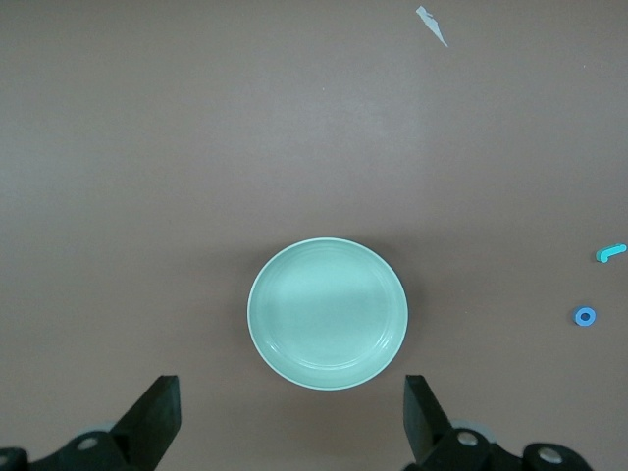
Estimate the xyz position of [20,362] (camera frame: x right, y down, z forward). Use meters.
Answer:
(-0.411, 0.170, 0.522)

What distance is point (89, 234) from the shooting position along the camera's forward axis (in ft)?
1.610

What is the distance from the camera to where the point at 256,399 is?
1.696ft

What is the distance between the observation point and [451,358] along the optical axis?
497mm

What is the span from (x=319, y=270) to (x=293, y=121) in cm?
18.6

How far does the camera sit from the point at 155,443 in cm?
12.7

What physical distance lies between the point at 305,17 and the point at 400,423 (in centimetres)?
53.0

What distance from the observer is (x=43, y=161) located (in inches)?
18.84

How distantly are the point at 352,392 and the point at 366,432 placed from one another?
61mm

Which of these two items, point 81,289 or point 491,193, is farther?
point 81,289

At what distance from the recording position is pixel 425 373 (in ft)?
1.646

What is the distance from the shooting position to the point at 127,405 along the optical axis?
0.525 meters

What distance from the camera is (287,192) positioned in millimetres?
473

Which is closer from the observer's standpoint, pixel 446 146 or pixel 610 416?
pixel 446 146

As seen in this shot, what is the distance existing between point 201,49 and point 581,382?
640 mm

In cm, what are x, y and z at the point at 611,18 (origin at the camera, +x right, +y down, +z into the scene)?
(33.3, -25.1, 42.9)

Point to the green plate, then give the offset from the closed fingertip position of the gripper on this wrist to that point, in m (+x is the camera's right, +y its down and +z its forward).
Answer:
[326,314], offset (0.022, 0.034, 0.325)
